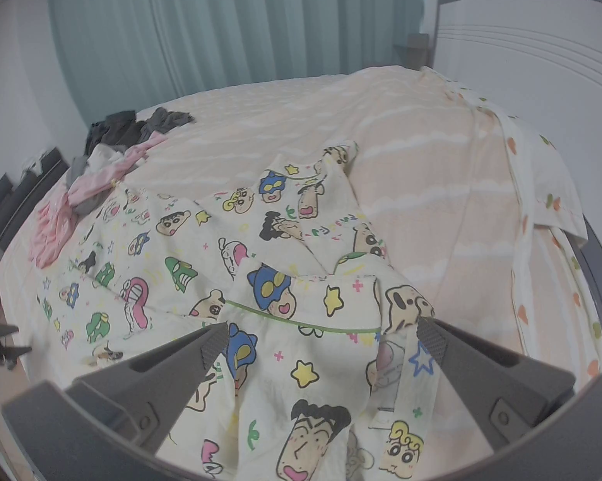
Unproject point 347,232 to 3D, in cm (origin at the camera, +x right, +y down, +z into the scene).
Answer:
(4.5, -0.8, 18.9)

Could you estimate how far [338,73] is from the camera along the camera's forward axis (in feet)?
3.368

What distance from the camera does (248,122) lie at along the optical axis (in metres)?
0.461

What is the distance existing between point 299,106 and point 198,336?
1.803ft

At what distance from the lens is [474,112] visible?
0.186 metres

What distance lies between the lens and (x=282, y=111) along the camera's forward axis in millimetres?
459

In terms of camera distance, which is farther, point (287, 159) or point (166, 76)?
point (166, 76)

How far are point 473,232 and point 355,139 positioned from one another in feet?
0.647

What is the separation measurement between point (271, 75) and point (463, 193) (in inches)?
56.86

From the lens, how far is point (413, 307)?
0.126m

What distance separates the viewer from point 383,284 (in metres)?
0.147

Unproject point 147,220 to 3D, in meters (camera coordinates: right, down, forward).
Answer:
(-0.244, -0.026, 0.275)

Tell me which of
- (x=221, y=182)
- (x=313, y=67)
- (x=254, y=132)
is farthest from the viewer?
(x=313, y=67)

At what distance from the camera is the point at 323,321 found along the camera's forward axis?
159 millimetres

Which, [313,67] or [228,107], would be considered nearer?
[228,107]

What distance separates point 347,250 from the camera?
179 millimetres

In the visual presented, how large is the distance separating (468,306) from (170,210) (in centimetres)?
37.9

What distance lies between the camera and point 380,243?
0.581 ft

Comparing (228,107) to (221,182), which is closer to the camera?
(221,182)

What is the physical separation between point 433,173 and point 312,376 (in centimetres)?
22.9

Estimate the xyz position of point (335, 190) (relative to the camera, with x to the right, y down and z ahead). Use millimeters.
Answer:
(36, -53, 206)

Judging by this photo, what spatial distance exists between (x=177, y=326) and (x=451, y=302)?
251 mm

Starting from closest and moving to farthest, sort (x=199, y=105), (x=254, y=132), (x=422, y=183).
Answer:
1. (x=422, y=183)
2. (x=254, y=132)
3. (x=199, y=105)
